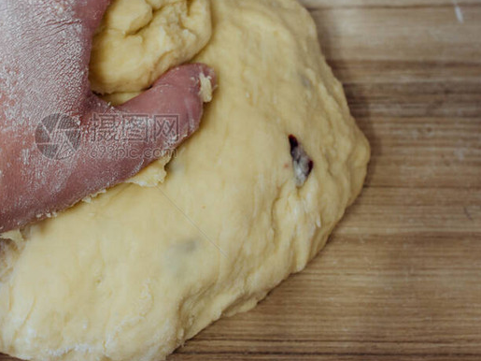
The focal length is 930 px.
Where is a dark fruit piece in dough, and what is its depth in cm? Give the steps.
Position in the image: (300, 161)
Edge pixels: (293, 136), (304, 182)
Size in the image = sqrt((304 - 293)^2 + (182 - 136)^2) = 47 px
Physical size: about 1.9 cm
Distance = focal length * physical size / size in the image = 930 * 1.9 / 47 = 37.6 cm
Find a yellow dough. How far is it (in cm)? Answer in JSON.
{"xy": [122, 229], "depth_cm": 33.7}
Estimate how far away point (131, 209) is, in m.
0.34
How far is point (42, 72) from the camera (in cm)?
29.9
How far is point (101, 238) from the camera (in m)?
0.34
